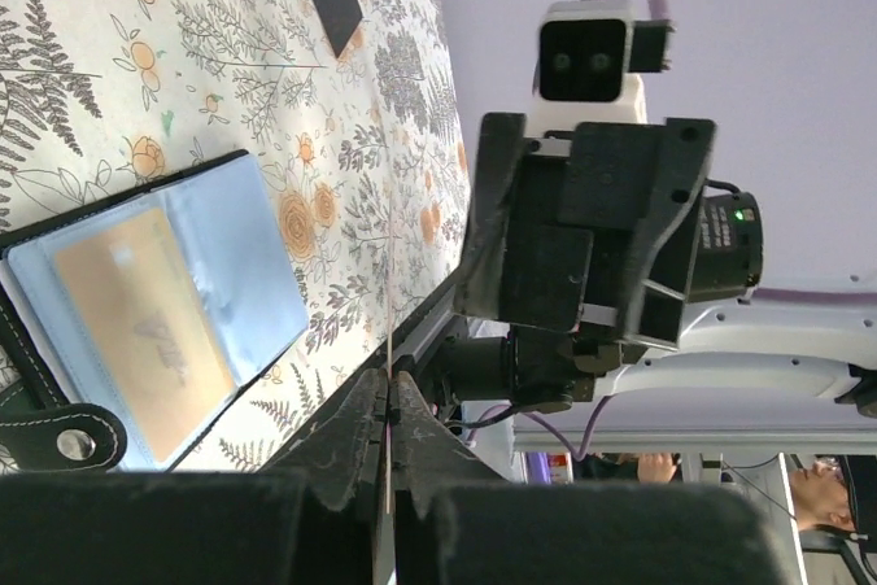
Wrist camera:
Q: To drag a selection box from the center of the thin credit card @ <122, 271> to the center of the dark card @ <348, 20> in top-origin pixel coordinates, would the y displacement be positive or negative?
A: negative
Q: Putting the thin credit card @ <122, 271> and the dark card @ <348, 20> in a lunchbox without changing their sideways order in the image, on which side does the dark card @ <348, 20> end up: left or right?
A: right
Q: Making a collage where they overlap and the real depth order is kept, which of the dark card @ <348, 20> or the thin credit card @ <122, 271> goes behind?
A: the dark card
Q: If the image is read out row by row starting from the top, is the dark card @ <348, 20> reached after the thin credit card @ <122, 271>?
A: no
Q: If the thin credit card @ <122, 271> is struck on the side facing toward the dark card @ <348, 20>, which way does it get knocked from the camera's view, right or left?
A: left
